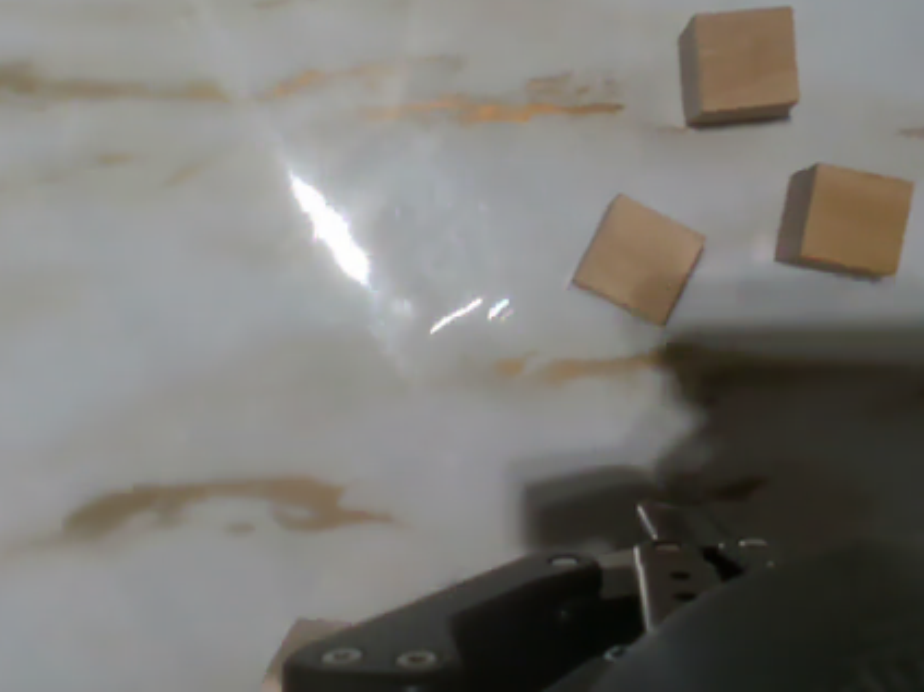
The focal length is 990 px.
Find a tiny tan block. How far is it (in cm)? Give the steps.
Pixel: (848, 204)
Edges: (784, 209), (904, 233)
Apparent size = √((904 - 784)² + (233 - 209)²) = 122 px
Actual size ≈ 3.7 cm
Distance from the camera = focal length · actual size / apparent size = 990 · 3.7 / 122 = 30.0 cm
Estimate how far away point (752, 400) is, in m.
0.335
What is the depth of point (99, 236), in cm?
33.2
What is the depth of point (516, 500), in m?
0.335
